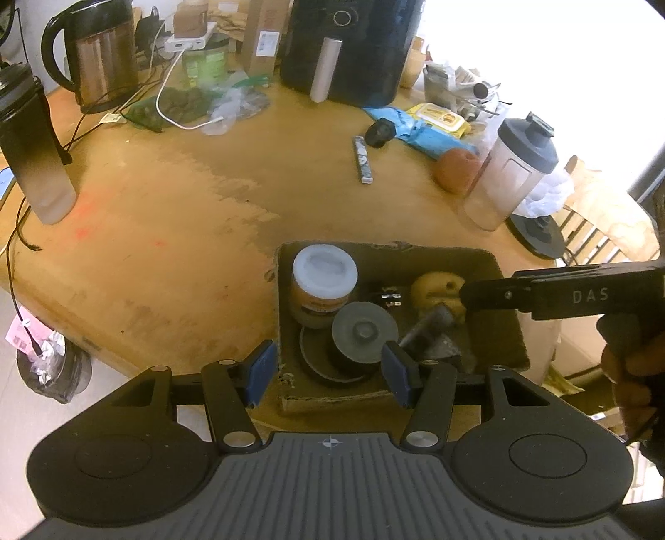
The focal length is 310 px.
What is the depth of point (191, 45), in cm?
38.4
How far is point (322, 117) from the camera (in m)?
0.525
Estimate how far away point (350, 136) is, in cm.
50.6
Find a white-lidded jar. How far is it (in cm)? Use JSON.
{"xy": [324, 280], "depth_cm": 25.2}
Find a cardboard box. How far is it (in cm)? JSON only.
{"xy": [266, 15], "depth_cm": 44.0}
